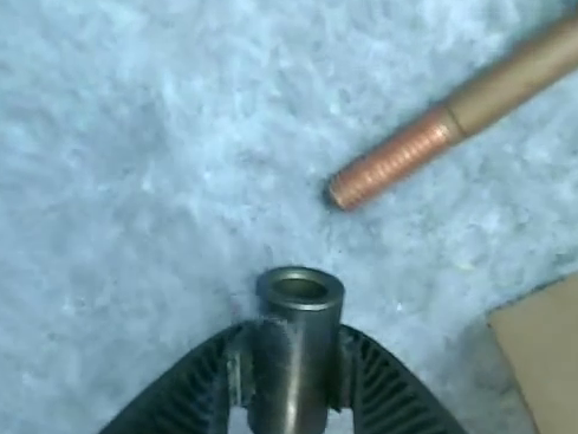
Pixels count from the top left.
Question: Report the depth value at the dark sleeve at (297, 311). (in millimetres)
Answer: 104 mm

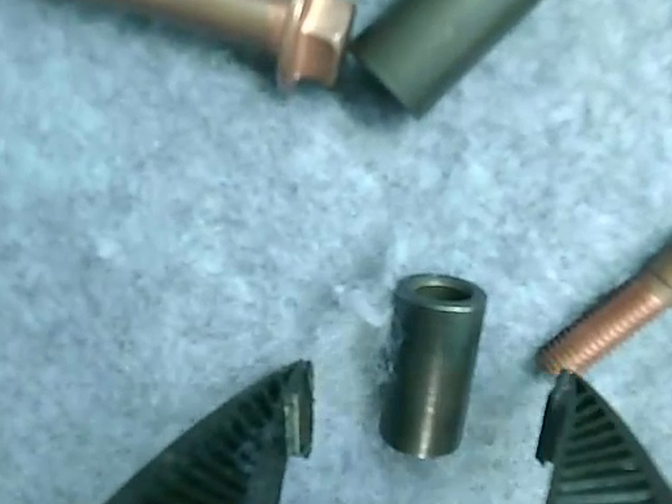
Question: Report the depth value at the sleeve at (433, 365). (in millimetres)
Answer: 111 mm

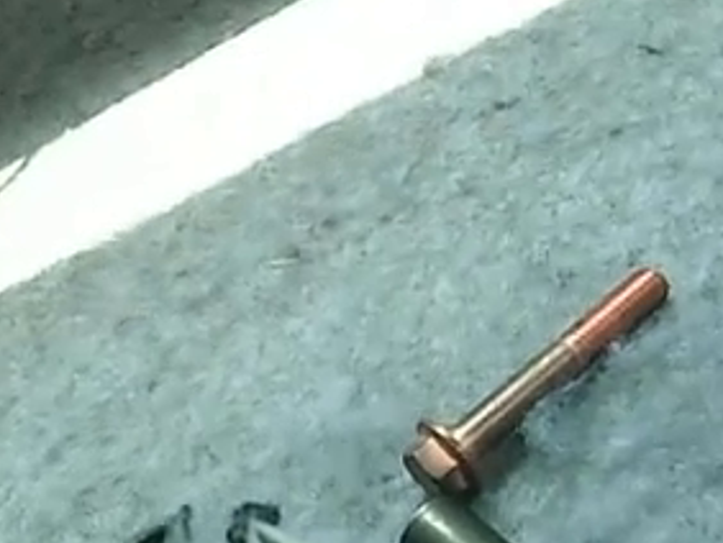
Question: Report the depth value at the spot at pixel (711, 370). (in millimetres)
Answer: 272 mm

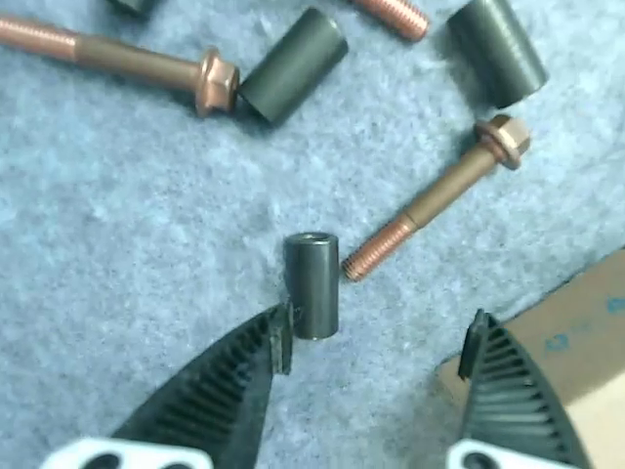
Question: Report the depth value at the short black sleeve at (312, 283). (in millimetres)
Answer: 147 mm

